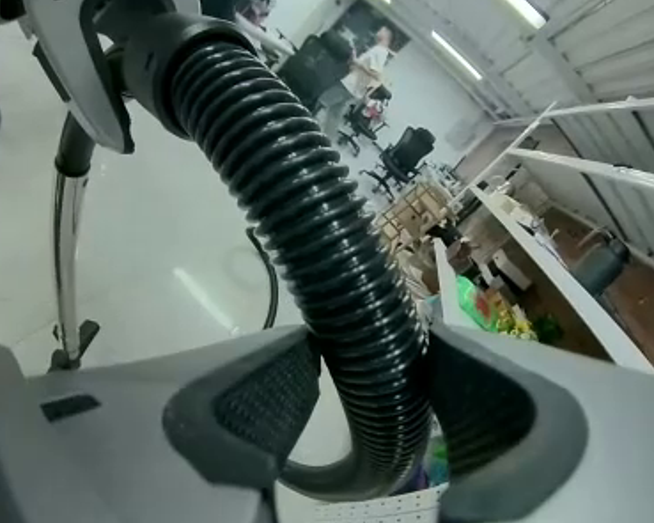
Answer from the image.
Measure the surface at (475, 314) to the surface at (222, 132), straight line. Give it in inches. Tell me briefly.
My estimate is 49.0 inches.
checking depth order, the surface at (557, 124) or the surface at (475, 314) nearer the camera? Tell me briefly.
The surface at (475, 314), it seems.
Is the surface at (387, 406) in excess of 10 inches from the lens? Write 1 for yes and 0 for no.
0
Work out how far the surface at (282, 146) is from the camera's viewpoint. Give it in inches. Tell me briefly.
I'd say 3.5 inches.
What's the range from the camera to the surface at (525, 261) (inches)? Tell me briefly.
67.6 inches.
